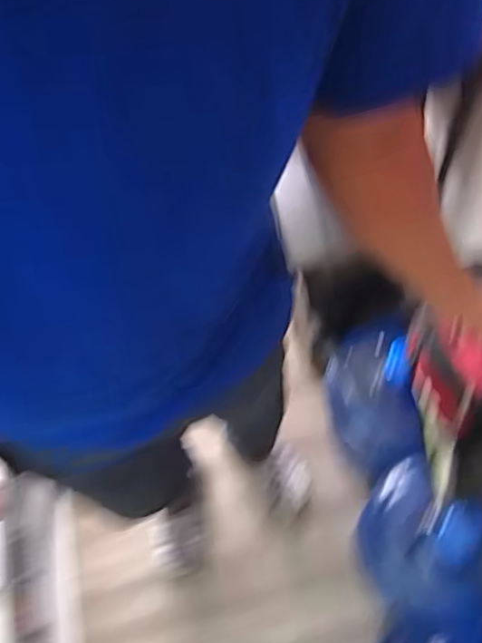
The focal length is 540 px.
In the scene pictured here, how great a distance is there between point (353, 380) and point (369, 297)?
5.87 inches

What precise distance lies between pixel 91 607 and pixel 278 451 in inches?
20.16

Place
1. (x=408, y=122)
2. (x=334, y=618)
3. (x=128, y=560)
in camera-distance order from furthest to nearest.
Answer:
1. (x=128, y=560)
2. (x=334, y=618)
3. (x=408, y=122)

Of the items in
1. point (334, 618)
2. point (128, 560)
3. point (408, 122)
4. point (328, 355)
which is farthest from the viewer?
point (128, 560)

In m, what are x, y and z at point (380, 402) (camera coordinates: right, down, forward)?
(0.245, 0.141, 0.922)

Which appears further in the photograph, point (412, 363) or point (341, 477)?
point (341, 477)

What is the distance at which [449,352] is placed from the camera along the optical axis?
26.92 inches

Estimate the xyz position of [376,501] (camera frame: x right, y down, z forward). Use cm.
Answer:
(23.5, 30.9, 91.0)

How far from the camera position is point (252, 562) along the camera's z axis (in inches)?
48.13

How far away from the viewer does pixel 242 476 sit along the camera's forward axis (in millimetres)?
1266

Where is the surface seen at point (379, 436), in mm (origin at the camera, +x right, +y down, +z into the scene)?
(251, 207, 950)

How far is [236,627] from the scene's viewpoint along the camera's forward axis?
46.37 inches

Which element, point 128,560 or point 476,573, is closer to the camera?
point 476,573

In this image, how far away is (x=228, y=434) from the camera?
48.46 inches

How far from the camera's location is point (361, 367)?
94.1 cm

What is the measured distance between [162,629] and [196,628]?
7.2cm

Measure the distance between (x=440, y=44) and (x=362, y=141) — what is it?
12.9 centimetres

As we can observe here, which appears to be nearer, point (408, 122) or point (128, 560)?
point (408, 122)

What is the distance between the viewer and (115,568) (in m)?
1.236

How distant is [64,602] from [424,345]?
934 millimetres

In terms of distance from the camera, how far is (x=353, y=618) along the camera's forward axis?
3.650 ft

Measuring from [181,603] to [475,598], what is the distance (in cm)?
68.7

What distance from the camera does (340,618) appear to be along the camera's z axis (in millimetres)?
1124
